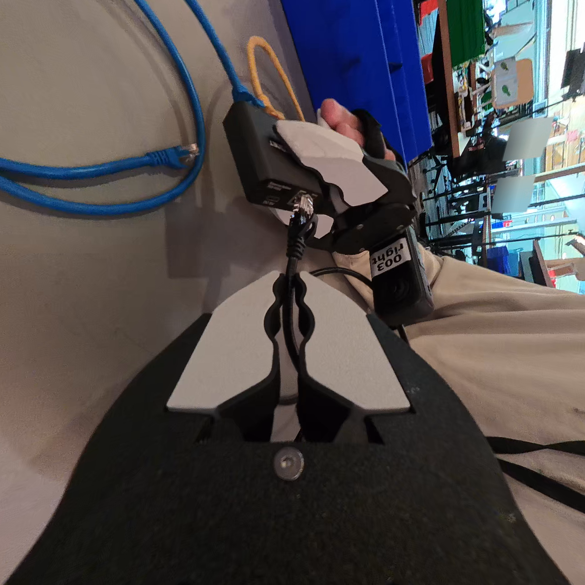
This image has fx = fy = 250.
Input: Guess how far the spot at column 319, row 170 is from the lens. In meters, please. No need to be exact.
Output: About 0.15 m.
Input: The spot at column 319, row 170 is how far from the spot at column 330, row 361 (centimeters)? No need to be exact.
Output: Approximately 12 cm.
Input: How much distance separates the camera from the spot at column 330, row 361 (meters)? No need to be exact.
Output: That's 0.08 m.
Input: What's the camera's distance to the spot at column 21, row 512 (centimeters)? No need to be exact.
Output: About 12 cm.
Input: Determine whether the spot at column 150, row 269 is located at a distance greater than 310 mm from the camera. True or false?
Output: false
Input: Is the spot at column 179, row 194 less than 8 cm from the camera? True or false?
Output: false
